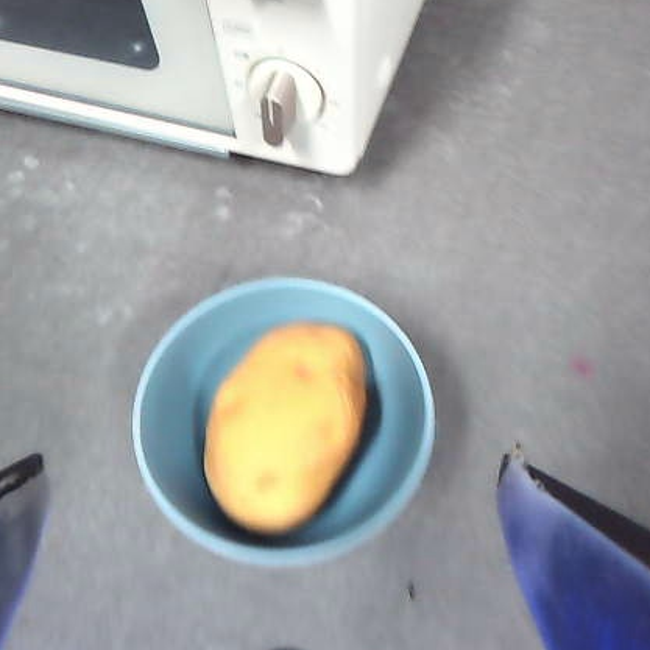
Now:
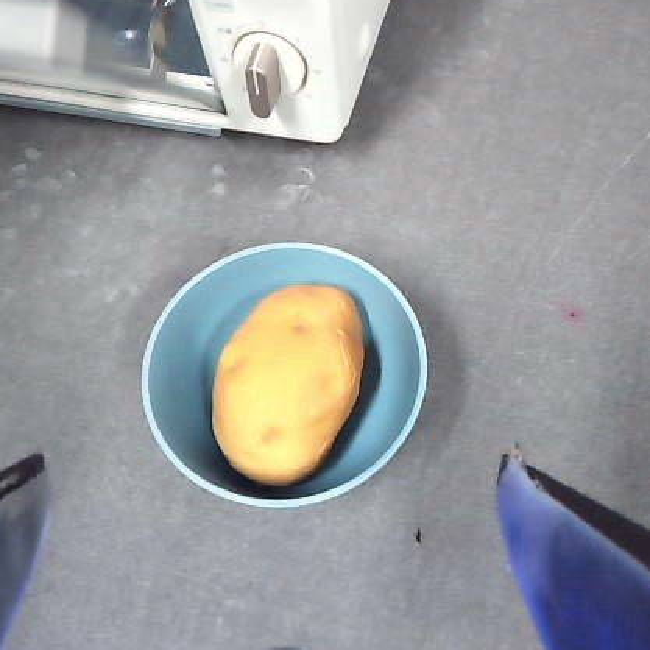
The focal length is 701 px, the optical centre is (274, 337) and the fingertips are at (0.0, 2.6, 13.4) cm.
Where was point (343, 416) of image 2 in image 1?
[342, 465]
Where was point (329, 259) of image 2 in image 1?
[334, 298]
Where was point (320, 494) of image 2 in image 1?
[312, 545]
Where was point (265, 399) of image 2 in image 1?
[262, 444]
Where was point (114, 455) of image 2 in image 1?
[98, 487]
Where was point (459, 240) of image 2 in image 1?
[468, 283]
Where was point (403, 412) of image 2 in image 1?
[403, 464]
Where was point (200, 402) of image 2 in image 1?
[192, 441]
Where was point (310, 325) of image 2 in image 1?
[313, 368]
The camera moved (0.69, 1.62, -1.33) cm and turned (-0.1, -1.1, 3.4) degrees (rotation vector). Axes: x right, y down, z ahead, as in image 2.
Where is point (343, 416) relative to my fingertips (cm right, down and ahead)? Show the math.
Match in image 1: (342, 465)
Lens distortion: small
Without the rotation = (342, 465) rotated by (0.1, 1.1, -3.4) degrees = (363, 459)
Parallax in y = 459 - 416 = 43 px
Pixels from centre = 459 - 337 = 122 px
Depth = (focal length × move down - pixels from centre × move ahead) / parallax = (701 × 1.62 - 122 × (-1.33)) / 43 = (1135.62 - (-162.26)) / 43 = 1297.88 / 43 = 30.2 cm
Right of the camera = (x - centre x) × depth / focal length = (343 - 274) × 30.2 / 701 = 3.0 cm
Down from the camera = (y - centre y) × depth / focal length = (416 - 337) × 30.2 / 701 = 3.4 cm
From the fingertips = (right, down, depth) - fingertips = (3.0, 3.4, 30.2) - (0.0, 2.6, 13.4) = (3.0, 0.8, 16.8) cm
Between the fingers? no
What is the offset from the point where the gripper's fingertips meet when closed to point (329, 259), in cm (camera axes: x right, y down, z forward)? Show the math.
Match in image 1: (334, 298)
Lens distortion: small
Without the rotation = (334, 298) rotated by (0.1, 1.1, -3.4) degrees = (345, 293)
Parallax in y = 293 - 259 = 34 px
Pixels from centre = 293 - 337 = -44 px
Depth = (focal length × move down - pixels from centre × move ahead) / parallax = (701 × 1.62 - (-44) × (-1.33)) / 34 = (1135.62 - 58.52) / 34 = 1077.1 / 34 = 31.7 cm
Right of the camera = (x - centre x) × depth / focal length = (329 - 274) × 31.7 / 701 = 2.5 cm
Down from the camera = (y - centre y) × depth / focal length = (259 - 337) × 31.7 / 701 = -3.5 cm
From the fingertips = (right, down, depth) - fingertips = (2.5, -3.5, 31.7) - (0.0, 2.6, 13.4) = (2.5, -6.1, 18.3) cm
Between the fingers? no
